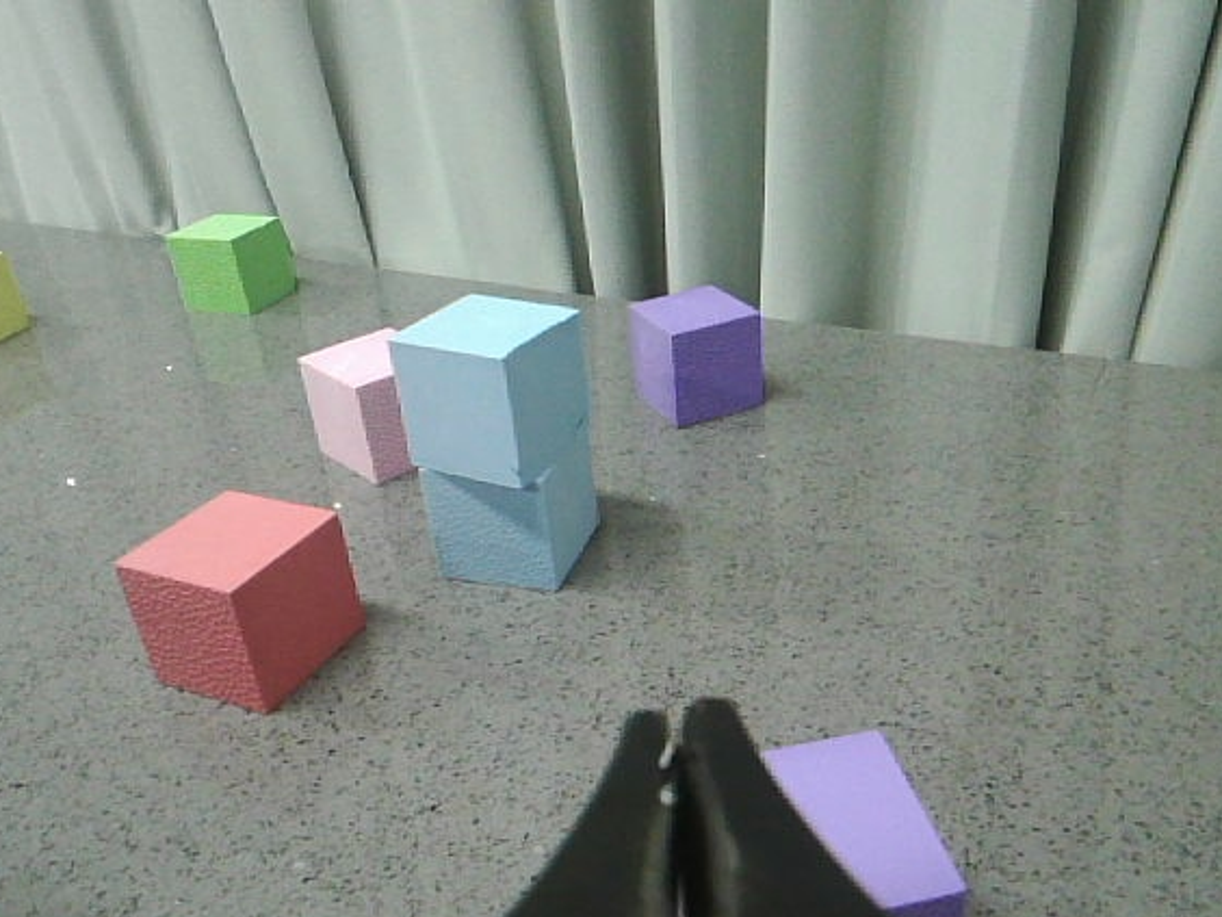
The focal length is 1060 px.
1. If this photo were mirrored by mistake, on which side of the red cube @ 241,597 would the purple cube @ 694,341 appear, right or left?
left
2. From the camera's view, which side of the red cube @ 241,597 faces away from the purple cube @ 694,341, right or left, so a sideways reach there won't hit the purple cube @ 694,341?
left
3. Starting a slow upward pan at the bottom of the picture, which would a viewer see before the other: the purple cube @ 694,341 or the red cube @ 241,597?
the red cube
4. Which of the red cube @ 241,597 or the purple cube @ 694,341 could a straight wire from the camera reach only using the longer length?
the purple cube
